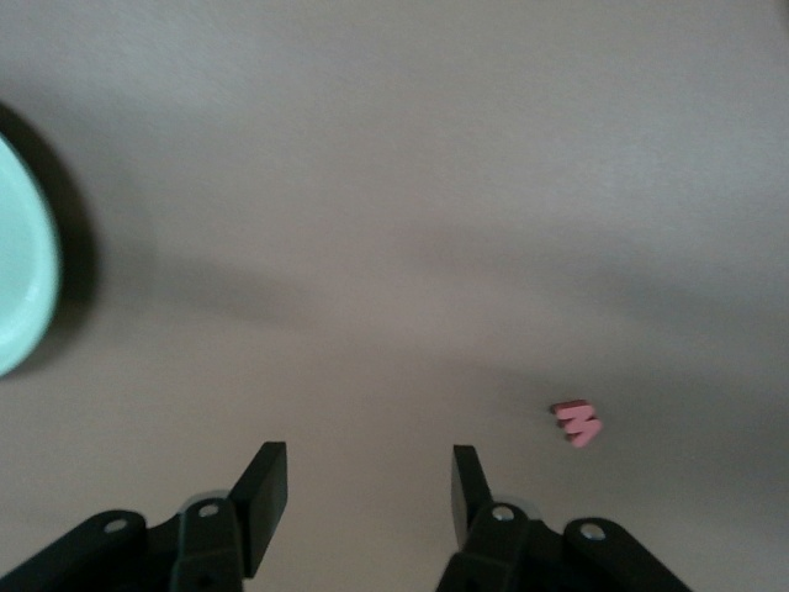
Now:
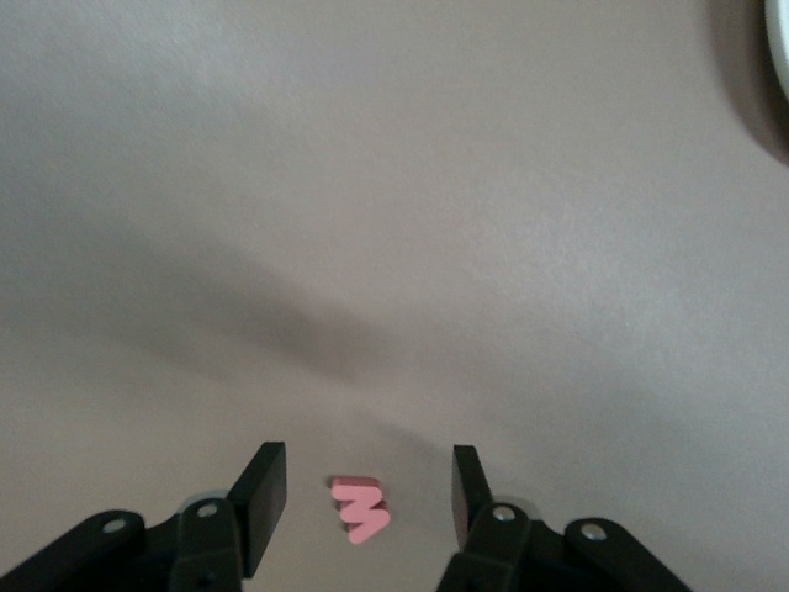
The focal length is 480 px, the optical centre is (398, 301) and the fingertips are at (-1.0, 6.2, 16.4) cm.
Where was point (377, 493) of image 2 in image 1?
[589, 409]
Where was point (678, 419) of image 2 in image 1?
out of view
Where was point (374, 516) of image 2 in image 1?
[589, 425]
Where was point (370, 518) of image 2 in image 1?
[587, 427]
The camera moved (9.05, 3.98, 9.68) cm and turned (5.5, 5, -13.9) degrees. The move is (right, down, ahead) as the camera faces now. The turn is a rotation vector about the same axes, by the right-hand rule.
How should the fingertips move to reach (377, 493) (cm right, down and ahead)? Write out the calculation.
Same point in image 1: (589, 409)
Lens distortion: small
Without the rotation = (589, 409) rotated by (-5.5, -5, 13.9) degrees = (511, 493)
Disparity in x = 511 - 377 = 134 px
Pixels from centre = 511 - 398 = 113 px
Depth = (focal length * move right - pixels from centre * move ahead) / disparity = (480 * 9.05 - 113 * 9.68) / 134 = (4344 - 1093.84) / 134 = 3250.16 / 134 = 24.3 cm
Right of the camera = (x - centre x) * depth / focal length = (377 - 398) * 24.3 / 480 = -1.1 cm
Down from the camera = (y - centre y) * depth / focal length = (493 - 301) * 24.3 / 480 = 9.7 cm
Offset = (right, down, depth) - fingertips = (-1.1, 9.7, 24.3) - (-1.0, 6.2, 16.4) = (-0.1, 3.5, 7.9) cm
Between the fingers? no
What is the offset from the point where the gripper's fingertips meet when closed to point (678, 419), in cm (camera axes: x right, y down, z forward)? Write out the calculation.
Same point in image 1: out of view, so can't triangulate
Depth by eye ~ 25.3 cm
Right of the camera ~ 15.0 cm
Down from the camera ~ 6.3 cm
Offset = (right, down, depth) - fingertips = (15.0, 6.3, 25.3) - (-1.0, 6.2, 16.4) = (16.0, 0.1, 8.9) cm
Between the fingers? no
